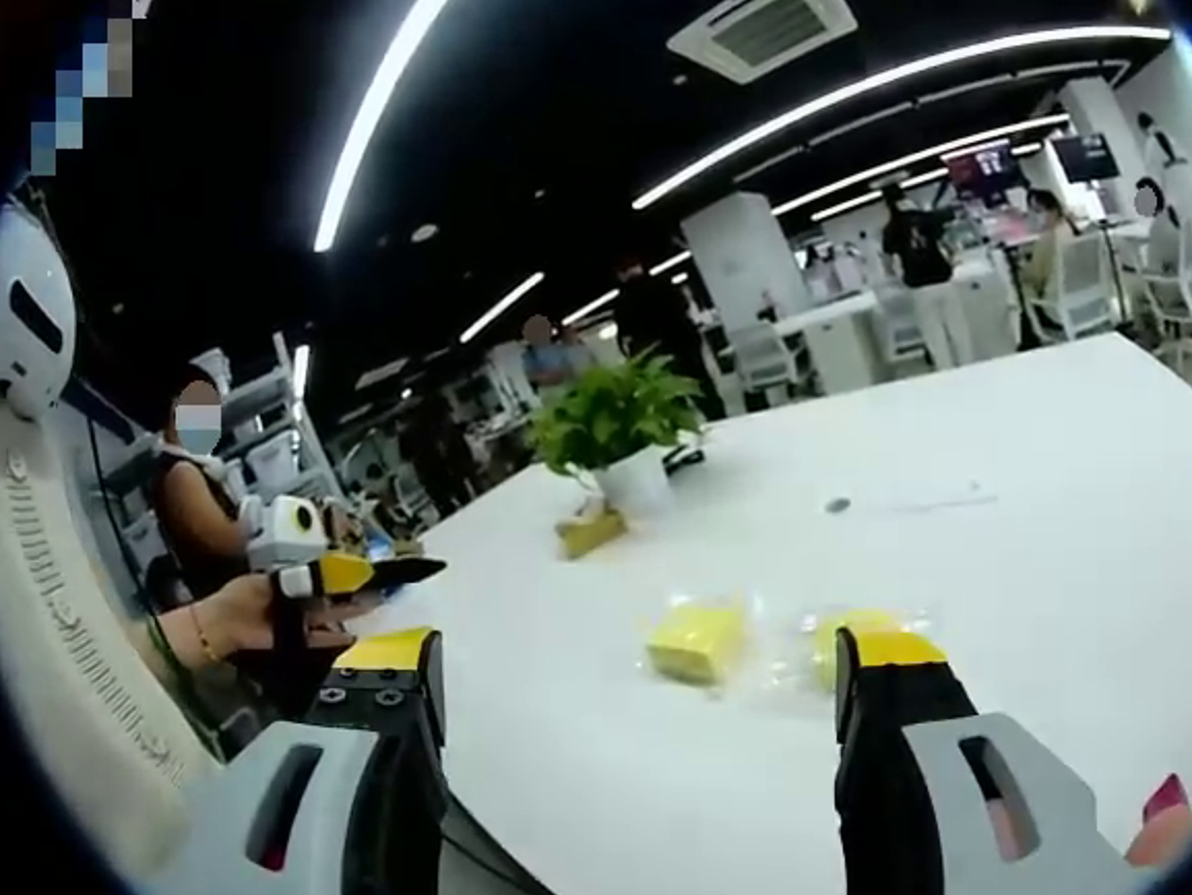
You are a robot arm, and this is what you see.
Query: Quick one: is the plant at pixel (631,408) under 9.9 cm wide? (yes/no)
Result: no
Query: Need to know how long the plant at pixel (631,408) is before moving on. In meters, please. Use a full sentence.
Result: The length of the plant at pixel (631,408) is about 0.369 m.
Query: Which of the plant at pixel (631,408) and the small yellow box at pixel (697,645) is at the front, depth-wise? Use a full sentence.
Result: Between the plant at pixel (631,408) and the small yellow box at pixel (697,645), the one closer to the camera is the small yellow box.
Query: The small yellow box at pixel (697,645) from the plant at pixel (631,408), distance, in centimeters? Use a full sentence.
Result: The Euclidean distance from the small yellow box at pixel (697,645) to the plant at pixel (631,408) measures 53.7 cm.
